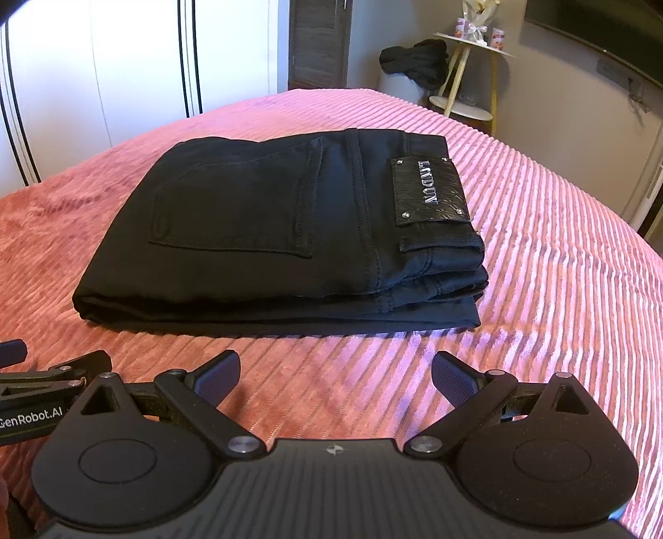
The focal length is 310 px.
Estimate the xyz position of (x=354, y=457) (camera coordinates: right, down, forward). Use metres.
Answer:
(0.003, 0.034, 0.054)

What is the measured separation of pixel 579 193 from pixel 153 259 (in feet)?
2.03

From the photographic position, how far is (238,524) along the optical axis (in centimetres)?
3.6

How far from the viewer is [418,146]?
0.27 metres

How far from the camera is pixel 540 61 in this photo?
115.3 cm

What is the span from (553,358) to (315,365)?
178 millimetres

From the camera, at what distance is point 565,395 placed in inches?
2.85

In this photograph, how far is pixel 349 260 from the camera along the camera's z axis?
20.7cm

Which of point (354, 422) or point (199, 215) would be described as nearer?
point (354, 422)

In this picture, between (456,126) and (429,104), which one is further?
(429,104)

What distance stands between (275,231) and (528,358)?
213 millimetres

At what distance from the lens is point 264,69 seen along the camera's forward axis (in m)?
1.22

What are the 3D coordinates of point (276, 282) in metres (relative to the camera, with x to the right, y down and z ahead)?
(-0.041, -0.001, 0.200)

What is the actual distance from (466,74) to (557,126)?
26.05 inches

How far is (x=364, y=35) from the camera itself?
195.8cm

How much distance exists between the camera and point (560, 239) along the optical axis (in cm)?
29.5

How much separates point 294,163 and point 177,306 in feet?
0.56

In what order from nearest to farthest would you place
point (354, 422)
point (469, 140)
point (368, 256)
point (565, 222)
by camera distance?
point (354, 422), point (368, 256), point (565, 222), point (469, 140)

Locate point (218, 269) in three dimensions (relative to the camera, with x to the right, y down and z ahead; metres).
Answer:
(-0.085, -0.011, 0.207)

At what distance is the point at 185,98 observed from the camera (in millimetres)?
1070

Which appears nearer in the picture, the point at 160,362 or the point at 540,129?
the point at 160,362

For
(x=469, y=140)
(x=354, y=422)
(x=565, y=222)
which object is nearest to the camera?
(x=354, y=422)

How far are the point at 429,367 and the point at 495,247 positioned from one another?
0.15 metres
